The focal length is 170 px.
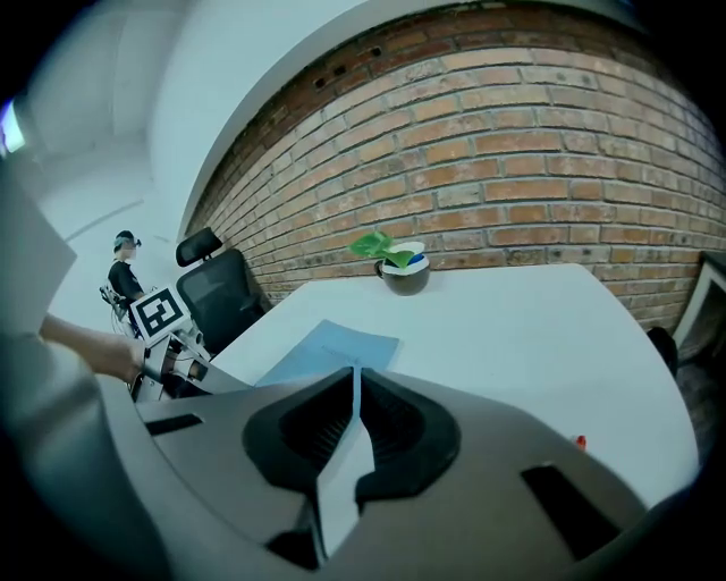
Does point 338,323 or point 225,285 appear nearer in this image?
point 338,323

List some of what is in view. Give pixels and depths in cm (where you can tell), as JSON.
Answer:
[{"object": "person", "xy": [121, 272]}, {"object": "black office chair", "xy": [221, 289], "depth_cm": 91.0}]

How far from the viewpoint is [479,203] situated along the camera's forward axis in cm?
36.2

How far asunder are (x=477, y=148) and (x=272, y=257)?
94.1cm

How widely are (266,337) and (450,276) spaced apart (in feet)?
1.461

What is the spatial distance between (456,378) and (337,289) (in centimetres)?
37.1

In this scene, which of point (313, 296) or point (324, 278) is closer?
point (313, 296)

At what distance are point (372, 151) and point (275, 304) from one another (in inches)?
41.57

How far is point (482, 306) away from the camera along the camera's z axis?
24.7 cm

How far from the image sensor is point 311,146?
0.470m

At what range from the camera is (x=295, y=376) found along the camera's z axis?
23.0 cm

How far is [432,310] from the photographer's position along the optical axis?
0.284 metres

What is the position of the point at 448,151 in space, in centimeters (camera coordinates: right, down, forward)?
(21.7, -33.1, 33.3)

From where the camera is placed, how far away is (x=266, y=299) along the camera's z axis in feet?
3.681

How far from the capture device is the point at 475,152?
30.5 centimetres

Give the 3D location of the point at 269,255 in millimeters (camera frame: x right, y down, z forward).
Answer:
(-492, -161, 856)

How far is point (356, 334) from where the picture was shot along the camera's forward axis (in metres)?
0.275

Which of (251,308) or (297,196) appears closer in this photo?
(297,196)
